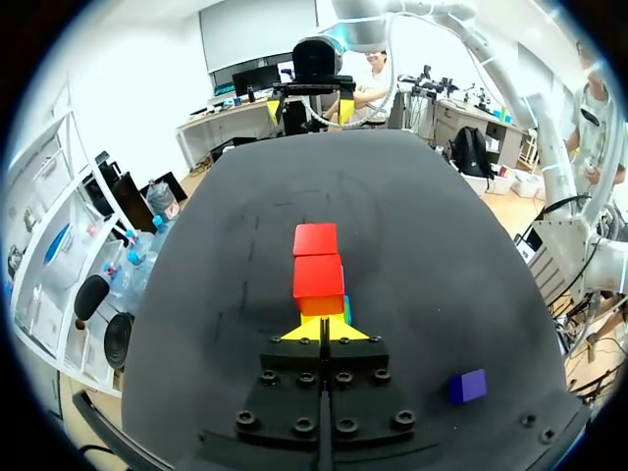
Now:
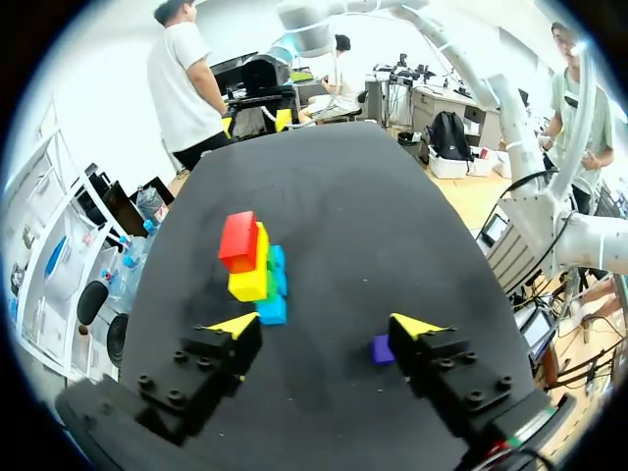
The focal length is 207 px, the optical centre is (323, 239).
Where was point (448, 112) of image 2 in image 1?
[471, 127]
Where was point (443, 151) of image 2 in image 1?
[464, 167]
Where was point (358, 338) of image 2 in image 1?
[435, 375]
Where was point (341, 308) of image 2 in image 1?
[417, 343]
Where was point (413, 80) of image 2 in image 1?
[437, 93]
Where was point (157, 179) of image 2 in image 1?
[170, 174]
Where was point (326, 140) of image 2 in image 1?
[367, 146]
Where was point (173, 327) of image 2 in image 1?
[190, 357]
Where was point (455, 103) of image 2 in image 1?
[478, 119]
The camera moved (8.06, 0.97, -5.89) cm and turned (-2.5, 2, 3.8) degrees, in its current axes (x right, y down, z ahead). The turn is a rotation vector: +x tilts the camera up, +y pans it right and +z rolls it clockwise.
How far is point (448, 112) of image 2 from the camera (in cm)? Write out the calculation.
Same point in image 1: (471, 127)
Lens distortion: too large to triangulate
Depth: about 135.2 cm
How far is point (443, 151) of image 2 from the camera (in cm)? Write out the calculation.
Same point in image 1: (464, 167)
Lens distortion: too large to triangulate
Depth: about 149.4 cm
